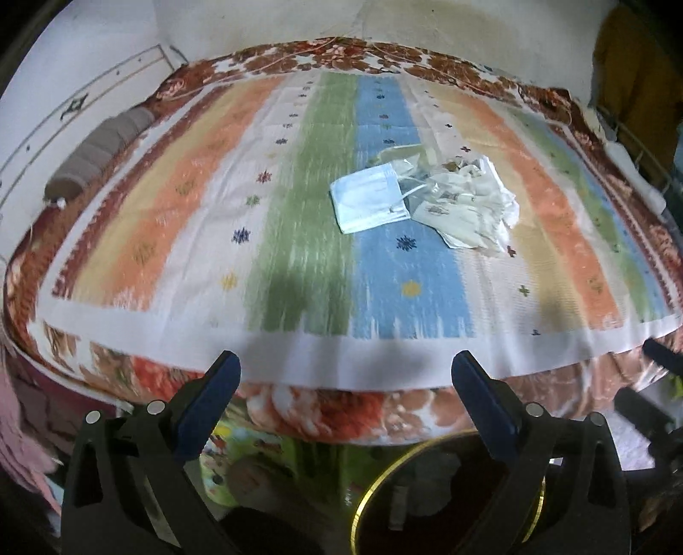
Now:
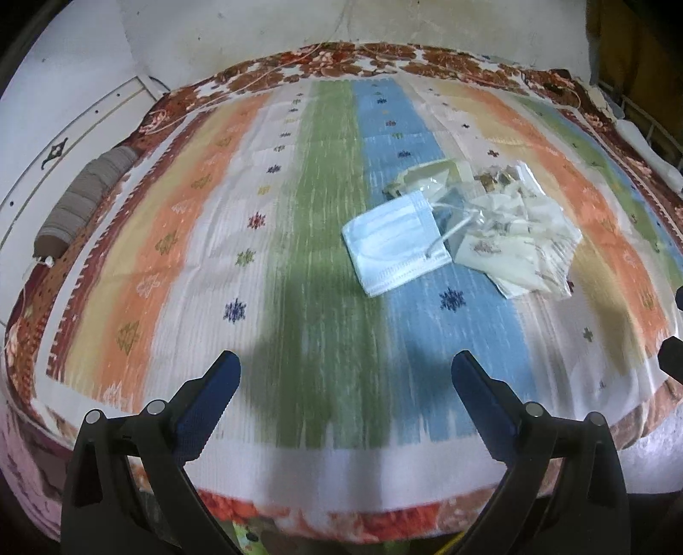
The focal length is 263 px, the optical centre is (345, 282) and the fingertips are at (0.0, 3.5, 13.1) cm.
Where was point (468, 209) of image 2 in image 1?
[427, 182]
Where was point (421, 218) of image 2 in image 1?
[388, 182]
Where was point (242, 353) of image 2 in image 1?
[242, 265]
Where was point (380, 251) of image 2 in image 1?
[355, 202]
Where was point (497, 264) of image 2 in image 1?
[445, 222]
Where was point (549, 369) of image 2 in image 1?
[483, 306]
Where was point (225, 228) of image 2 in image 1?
[237, 179]
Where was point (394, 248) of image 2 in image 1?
[366, 201]
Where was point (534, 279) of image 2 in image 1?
[473, 236]
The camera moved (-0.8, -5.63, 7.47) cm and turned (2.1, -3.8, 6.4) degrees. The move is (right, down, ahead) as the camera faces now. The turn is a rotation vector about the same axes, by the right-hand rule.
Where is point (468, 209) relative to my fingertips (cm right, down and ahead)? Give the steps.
Match in image 1: (427, 182)
Lens distortion: too large to triangulate
Depth ~ 21.8 cm
Right of the camera ~ 11.4 cm
Down from the camera ~ -6.7 cm
Offset = (right, down, depth) - fingertips = (11.4, -6.7, 21.8) - (0.0, 3.5, 13.1) = (11.4, -10.2, 8.7) cm
Between the fingers? no
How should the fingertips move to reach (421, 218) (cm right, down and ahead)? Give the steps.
Match in image 1: (388, 182)
Lens distortion: too large to triangulate
Depth ~ 21.1 cm
Right of the camera ~ 6.4 cm
Down from the camera ~ -5.4 cm
Offset = (right, down, depth) - fingertips = (6.4, -5.4, 21.1) - (0.0, 3.5, 13.1) = (6.4, -8.9, 8.0) cm
Between the fingers? no
